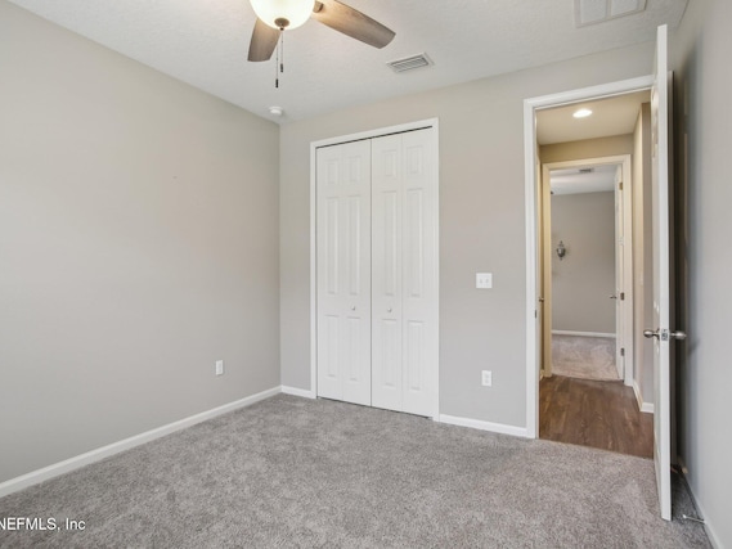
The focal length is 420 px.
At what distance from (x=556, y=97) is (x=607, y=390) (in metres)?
2.95

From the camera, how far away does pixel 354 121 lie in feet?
12.0

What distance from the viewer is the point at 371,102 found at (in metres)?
3.55

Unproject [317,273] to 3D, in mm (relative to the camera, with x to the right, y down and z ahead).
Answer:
(-461, -13, 3883)

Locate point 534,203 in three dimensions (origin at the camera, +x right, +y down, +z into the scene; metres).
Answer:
(1.19, -0.50, 2.98)

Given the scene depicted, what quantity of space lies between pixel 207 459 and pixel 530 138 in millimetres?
3057

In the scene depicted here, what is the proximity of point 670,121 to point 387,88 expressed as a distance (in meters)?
1.88

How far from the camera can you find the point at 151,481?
232 cm

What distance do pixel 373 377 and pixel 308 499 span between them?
1.53m

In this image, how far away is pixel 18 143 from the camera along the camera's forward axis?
87.3 inches

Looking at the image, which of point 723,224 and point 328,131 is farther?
point 328,131

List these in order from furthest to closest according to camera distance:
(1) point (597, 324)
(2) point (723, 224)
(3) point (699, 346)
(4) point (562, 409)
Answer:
(1) point (597, 324) > (4) point (562, 409) > (3) point (699, 346) > (2) point (723, 224)

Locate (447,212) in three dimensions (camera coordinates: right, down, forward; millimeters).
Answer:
(630, -483, 3266)

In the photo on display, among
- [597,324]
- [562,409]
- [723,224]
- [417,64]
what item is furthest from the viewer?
[597,324]

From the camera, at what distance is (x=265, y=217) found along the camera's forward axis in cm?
388

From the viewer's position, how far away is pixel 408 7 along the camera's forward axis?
2247 millimetres

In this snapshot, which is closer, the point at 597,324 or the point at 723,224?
the point at 723,224

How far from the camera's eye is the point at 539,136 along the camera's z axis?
14.1 feet

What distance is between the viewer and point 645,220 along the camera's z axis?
11.8 feet

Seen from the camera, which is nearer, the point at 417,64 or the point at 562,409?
the point at 417,64

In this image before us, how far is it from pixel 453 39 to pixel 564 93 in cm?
89

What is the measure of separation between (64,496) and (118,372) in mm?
760

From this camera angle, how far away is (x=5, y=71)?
216 cm
